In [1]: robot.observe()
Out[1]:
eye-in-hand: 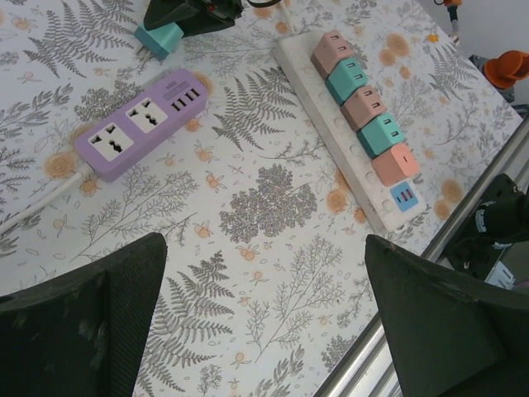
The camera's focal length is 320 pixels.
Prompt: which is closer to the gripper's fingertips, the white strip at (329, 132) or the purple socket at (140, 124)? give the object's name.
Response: the purple socket

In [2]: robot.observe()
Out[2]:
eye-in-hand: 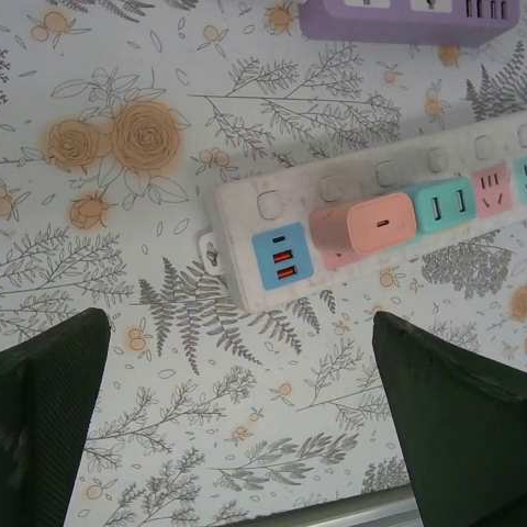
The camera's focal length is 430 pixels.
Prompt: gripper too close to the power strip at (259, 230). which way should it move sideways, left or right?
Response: left

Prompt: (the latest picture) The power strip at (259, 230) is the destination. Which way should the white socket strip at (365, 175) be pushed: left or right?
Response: left

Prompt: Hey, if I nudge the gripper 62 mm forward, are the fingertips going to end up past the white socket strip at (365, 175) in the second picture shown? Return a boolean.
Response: false

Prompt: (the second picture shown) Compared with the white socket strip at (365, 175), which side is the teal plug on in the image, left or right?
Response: right

